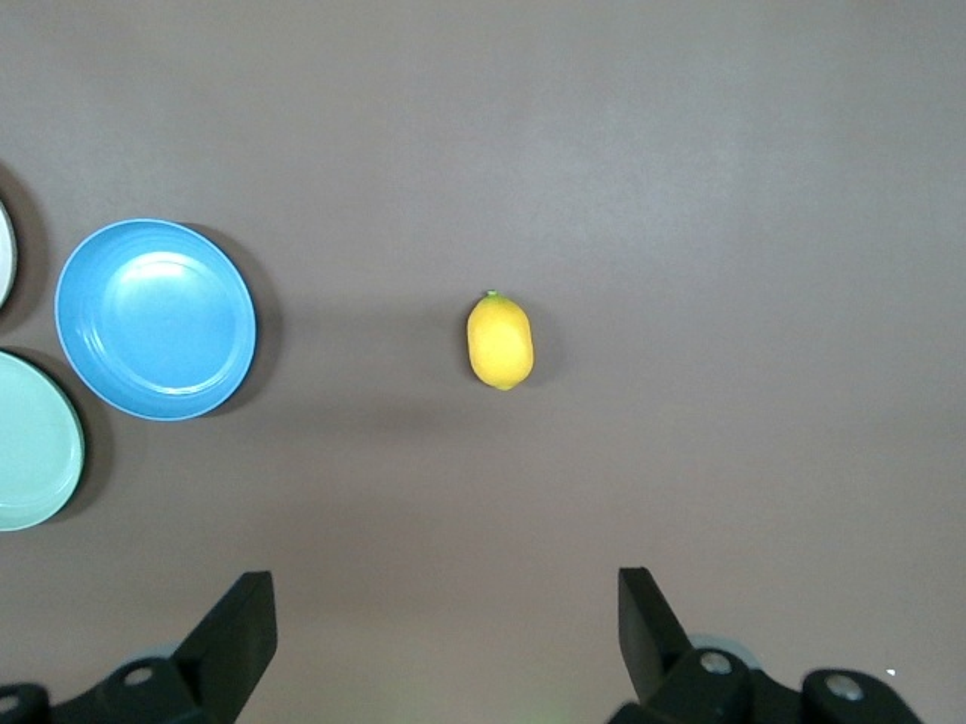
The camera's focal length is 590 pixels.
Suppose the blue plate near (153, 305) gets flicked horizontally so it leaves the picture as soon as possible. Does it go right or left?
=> Left.
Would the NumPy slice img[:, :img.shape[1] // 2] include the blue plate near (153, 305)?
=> Yes.
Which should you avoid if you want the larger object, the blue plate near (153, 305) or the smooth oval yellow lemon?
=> The smooth oval yellow lemon.
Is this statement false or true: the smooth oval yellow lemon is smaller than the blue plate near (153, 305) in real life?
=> True.
